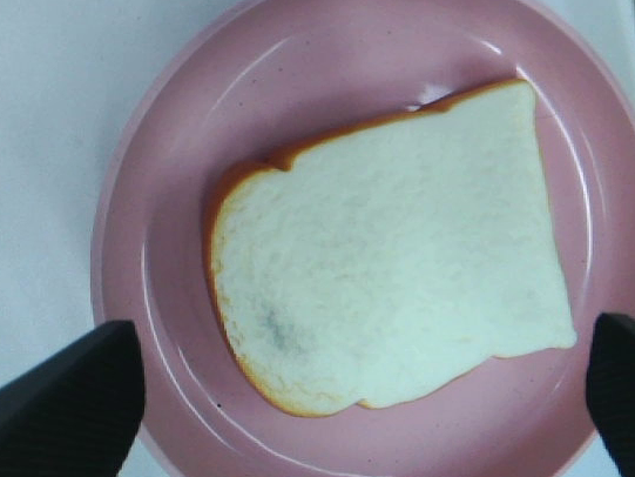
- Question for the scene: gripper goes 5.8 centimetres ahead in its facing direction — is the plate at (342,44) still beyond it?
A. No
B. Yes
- B
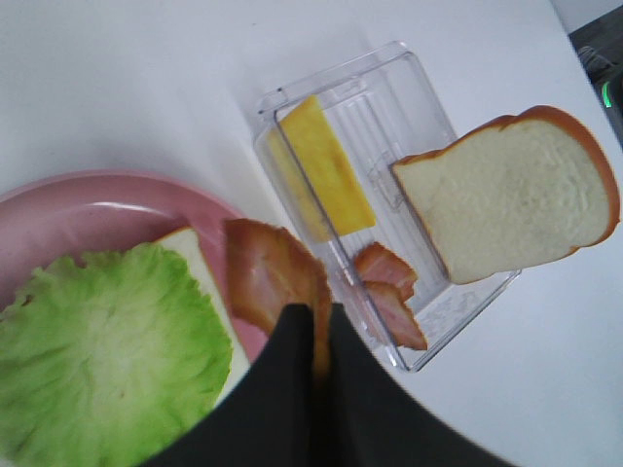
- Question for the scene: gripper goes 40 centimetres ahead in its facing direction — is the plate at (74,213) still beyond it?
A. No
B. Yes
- A
